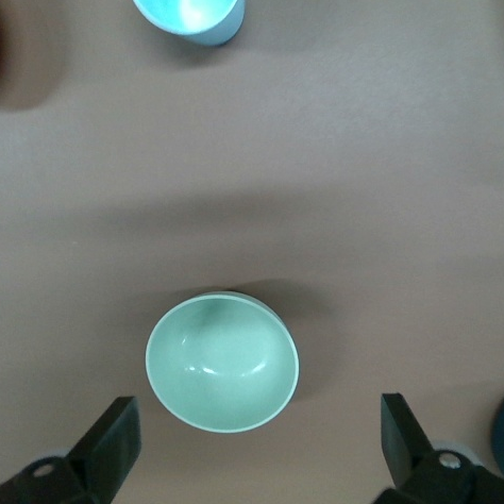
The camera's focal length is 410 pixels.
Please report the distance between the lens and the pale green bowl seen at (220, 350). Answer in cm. The depth is 40.5 cm.
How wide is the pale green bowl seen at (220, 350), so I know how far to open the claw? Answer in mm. 134 mm or so.
